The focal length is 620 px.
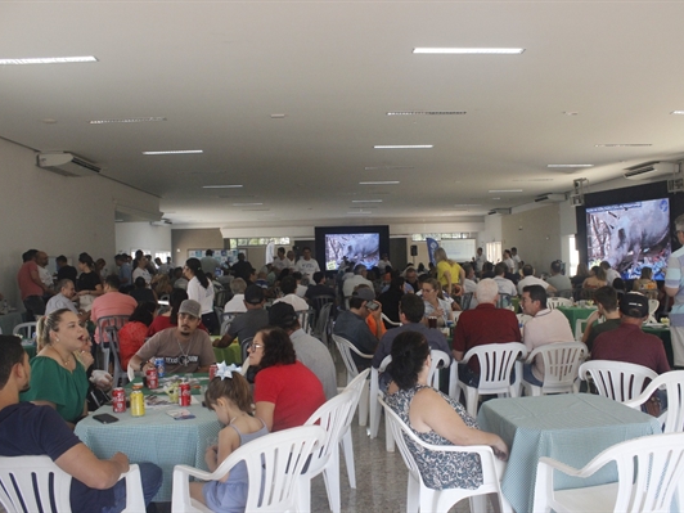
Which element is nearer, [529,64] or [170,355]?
[170,355]

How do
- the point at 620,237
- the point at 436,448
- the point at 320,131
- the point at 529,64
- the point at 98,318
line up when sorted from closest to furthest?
1. the point at 436,448
2. the point at 529,64
3. the point at 98,318
4. the point at 320,131
5. the point at 620,237

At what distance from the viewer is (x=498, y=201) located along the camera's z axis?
1729cm

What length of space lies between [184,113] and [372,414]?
3.46m

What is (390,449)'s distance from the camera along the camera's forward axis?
427 cm

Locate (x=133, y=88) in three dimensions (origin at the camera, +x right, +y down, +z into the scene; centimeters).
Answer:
(-173, -140, 517)

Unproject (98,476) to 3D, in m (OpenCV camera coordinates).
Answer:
(-0.83, 0.75, 2.14)

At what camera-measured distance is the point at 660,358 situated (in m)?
3.51

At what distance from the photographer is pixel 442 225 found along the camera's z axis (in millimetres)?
23805

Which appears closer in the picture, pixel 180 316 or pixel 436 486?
pixel 436 486

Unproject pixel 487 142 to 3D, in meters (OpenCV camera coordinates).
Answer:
(1.91, -1.50, 8.13)

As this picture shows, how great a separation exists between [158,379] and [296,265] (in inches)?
376

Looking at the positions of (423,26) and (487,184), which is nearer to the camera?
(423,26)

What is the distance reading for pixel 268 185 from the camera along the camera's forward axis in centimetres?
1208

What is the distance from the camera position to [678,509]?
7.82 ft

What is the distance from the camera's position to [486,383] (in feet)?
14.6

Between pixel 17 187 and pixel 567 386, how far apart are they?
6610mm

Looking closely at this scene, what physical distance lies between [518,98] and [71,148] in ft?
17.8

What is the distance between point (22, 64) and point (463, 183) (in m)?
9.38

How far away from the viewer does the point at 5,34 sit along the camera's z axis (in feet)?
12.8

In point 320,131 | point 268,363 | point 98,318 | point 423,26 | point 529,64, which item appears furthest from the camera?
point 320,131

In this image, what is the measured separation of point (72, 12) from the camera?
360 cm

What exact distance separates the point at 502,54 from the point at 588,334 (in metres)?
2.15
